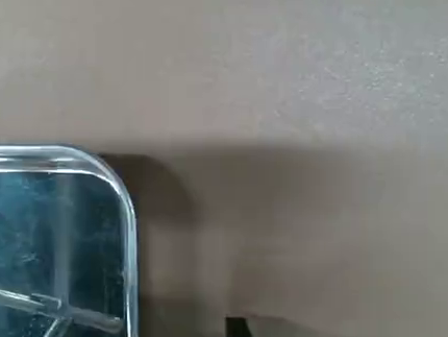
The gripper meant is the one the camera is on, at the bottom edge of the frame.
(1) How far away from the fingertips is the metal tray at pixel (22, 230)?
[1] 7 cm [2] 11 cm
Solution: 1
